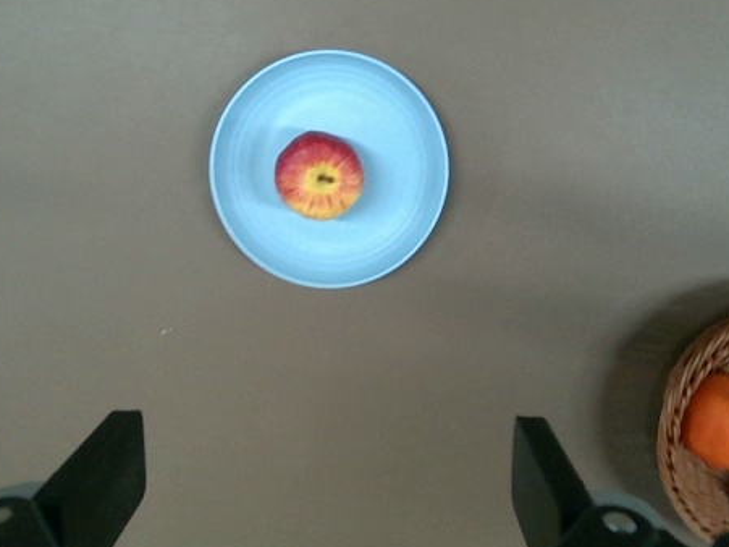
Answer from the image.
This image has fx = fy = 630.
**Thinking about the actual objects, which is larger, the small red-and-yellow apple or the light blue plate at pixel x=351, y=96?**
the light blue plate

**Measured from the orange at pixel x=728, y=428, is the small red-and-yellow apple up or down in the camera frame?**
up

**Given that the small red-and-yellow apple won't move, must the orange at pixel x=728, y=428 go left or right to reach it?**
left

